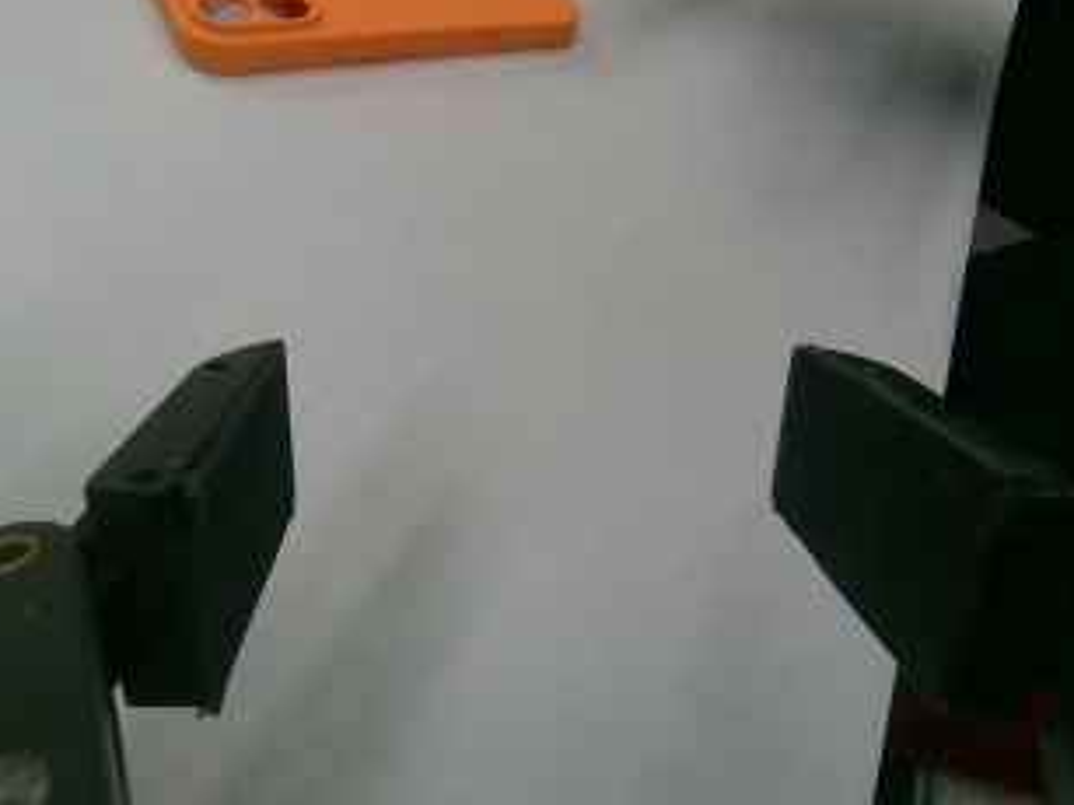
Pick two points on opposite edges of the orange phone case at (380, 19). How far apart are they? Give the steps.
Physical size: about 14.7 cm
Opposite edges: (169, 19), (575, 19)
Apparent size = 575 - 169 = 406 px
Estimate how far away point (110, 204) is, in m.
0.202
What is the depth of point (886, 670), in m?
0.177
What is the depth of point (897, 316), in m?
0.250
